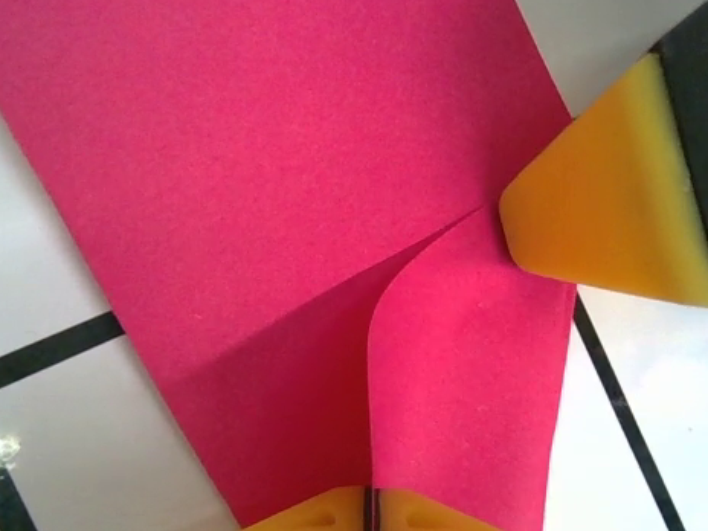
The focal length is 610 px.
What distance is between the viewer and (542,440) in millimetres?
108

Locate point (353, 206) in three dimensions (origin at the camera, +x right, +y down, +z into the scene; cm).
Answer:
(0.0, -1.0, 10.4)

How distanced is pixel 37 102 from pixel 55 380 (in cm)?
4.0

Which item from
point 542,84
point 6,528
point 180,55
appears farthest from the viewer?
point 542,84

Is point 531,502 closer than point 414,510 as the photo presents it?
No

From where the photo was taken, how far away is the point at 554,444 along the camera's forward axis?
4.35 inches

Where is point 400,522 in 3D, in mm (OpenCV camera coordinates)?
(6, 34, 77)

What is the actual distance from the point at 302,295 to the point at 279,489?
0.030 m

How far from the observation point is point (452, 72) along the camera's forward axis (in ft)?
0.382

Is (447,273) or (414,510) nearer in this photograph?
(414,510)

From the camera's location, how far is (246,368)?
9.3cm

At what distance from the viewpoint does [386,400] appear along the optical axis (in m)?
0.099

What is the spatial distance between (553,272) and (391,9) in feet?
0.186

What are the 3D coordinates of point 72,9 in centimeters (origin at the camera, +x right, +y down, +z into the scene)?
(-4.3, -3.9, 9.4)

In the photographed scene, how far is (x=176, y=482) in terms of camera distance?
0.285 feet

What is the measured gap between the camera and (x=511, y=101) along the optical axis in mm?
120

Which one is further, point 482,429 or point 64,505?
point 482,429

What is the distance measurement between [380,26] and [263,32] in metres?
0.022

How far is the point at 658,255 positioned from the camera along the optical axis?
0.082m

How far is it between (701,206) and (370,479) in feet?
0.206

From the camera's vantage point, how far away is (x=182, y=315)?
0.091 meters

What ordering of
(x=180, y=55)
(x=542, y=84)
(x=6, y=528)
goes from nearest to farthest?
(x=6, y=528), (x=180, y=55), (x=542, y=84)

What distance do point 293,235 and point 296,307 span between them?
12mm
